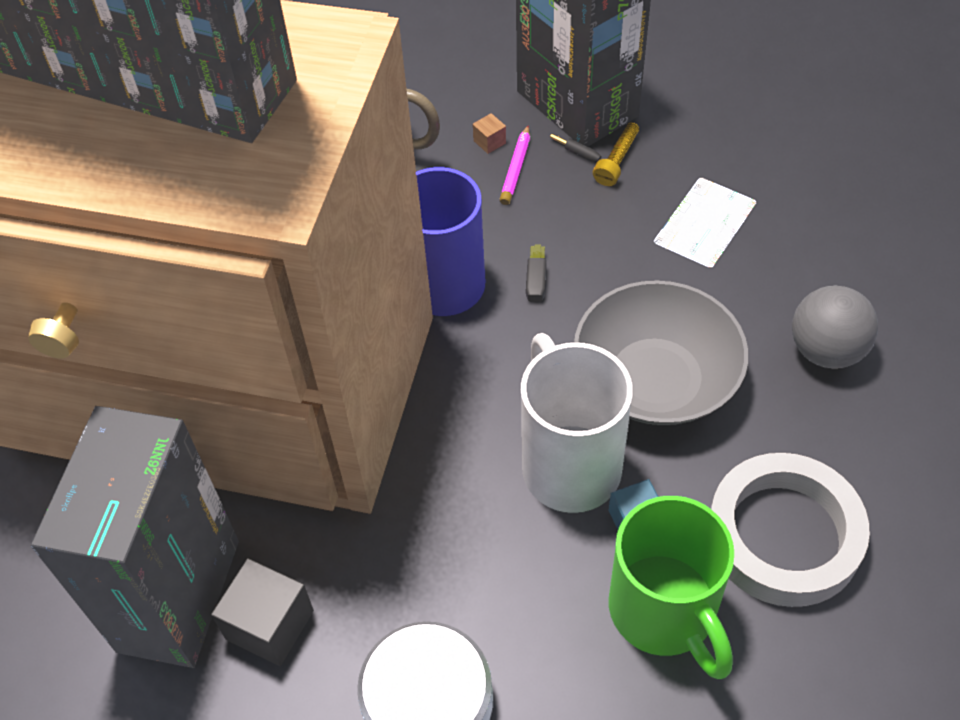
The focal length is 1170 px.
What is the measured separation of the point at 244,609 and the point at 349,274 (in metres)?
0.236

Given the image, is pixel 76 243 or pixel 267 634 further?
pixel 267 634

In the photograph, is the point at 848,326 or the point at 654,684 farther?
the point at 848,326

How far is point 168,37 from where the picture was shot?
0.599 m

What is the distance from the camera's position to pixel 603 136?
1.050 m

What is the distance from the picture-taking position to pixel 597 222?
0.995m

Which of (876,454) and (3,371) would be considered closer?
(3,371)

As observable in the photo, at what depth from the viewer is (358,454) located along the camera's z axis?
78.1 cm

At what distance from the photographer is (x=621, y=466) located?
2.727ft

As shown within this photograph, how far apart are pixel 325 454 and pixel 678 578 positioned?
0.839 feet

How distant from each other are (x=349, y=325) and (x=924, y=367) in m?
0.463

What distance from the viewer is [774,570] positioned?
30.85 inches

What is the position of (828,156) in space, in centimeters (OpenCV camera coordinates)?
(30.6, -17.9, 102.9)

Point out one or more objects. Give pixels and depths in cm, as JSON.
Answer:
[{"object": "bolt", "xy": [610, 165], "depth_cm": 100.2}, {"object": "box", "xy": [139, 535], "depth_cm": 66.3}]

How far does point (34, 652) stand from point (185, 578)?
139 mm

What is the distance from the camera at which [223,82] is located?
2.001 ft

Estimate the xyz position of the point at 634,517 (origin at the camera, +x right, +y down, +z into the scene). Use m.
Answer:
(0.098, 0.100, 0.745)

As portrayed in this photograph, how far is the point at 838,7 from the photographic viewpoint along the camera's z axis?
1.141 m
